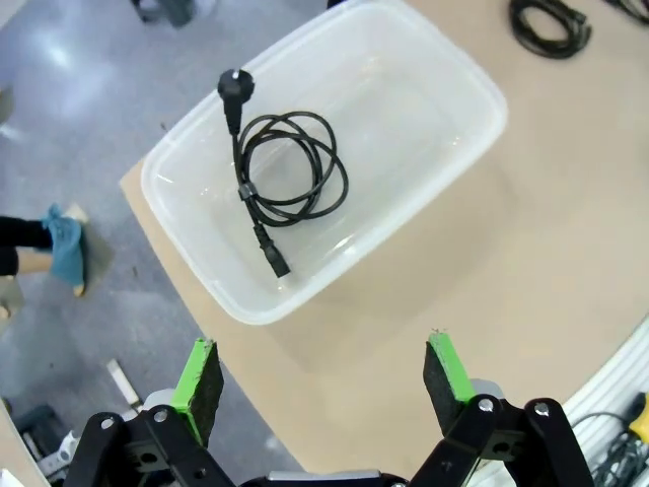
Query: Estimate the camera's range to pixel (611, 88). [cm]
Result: About 40.0cm
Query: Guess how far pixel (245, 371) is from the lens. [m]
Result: About 0.426m
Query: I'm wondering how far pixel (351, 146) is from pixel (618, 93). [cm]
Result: About 44.3cm
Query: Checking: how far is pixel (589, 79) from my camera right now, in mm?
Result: About 405mm
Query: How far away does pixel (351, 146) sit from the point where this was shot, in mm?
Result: About 424mm
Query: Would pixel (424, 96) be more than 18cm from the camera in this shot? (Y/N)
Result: Y
